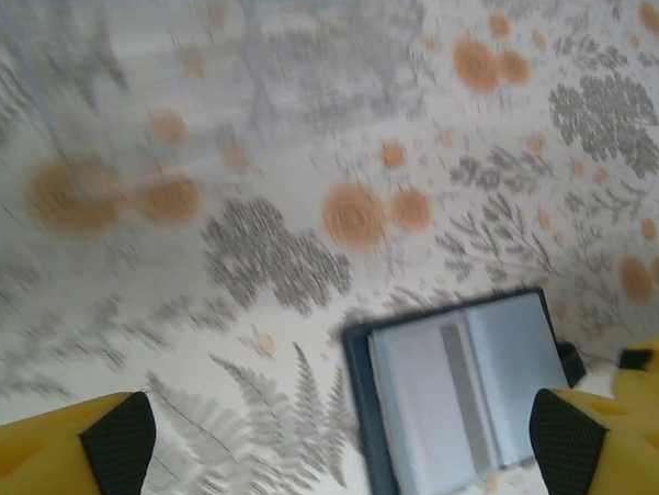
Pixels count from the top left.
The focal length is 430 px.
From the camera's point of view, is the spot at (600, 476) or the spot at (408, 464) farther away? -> The spot at (408, 464)
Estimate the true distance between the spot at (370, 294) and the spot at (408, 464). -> 9.4cm
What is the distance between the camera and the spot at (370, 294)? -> 25.1cm
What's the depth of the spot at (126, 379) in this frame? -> 19.3cm
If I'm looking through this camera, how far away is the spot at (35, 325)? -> 18.5cm
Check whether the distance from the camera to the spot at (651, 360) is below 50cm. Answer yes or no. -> Yes
